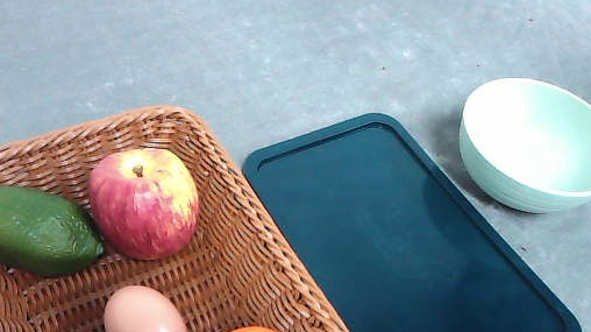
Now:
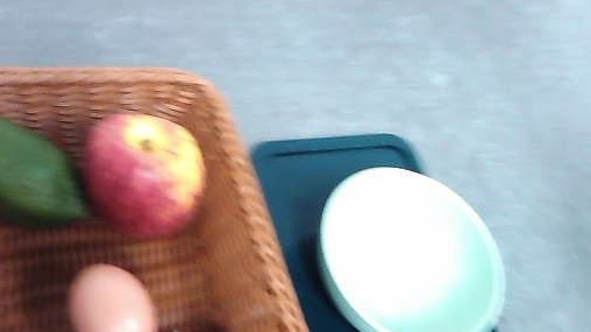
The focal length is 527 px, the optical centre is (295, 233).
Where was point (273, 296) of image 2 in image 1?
[286, 272]
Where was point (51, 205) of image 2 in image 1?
[71, 248]
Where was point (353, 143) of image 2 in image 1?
[336, 131]
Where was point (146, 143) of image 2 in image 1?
[138, 170]
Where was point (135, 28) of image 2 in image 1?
[117, 90]
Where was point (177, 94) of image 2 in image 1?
[160, 127]
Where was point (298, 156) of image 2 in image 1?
[288, 156]
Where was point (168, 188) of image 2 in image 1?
[167, 203]
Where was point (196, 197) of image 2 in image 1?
[195, 208]
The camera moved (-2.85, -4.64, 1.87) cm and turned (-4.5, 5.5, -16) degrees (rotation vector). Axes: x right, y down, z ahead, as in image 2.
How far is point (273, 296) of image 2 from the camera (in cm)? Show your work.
Match in image 1: (286, 272)
Lens distortion: small
Corrected for the turn = (286, 272) rotated by (4.5, -5.5, 16) degrees = (231, 220)
Disparity in y = 220 − 296 = -76 px
Pixels from centre = 220 − 233 = -13 px
Depth = (focal length × move down − pixels from centre × move ahead) ÷ disparity = (527 × (-4.64) − (-13) × 1.87) ÷ (-76) = (-2445.28 − (-24.31)) ÷ (-76) = -2420.97 ÷ (-76) = 31.9 cm
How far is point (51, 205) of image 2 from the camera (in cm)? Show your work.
Match in image 1: (71, 248)
Lens distortion: small
Corrected for the turn = (71, 248) rotated by (4.5, -5.5, 16) degrees = (18, 134)
Disparity in y = 134 − 205 = -71 px
Pixels from centre = 134 − 233 = -99 px
Depth = (focal length × move down − pixels from centre × move ahead) ÷ disparity = (527 × (-4.64) − (-99) × 1.87) ÷ (-71) = (-2445.28 − (-185.13)) ÷ (-71) = -2260.15 ÷ (-71) = 31.8 cm
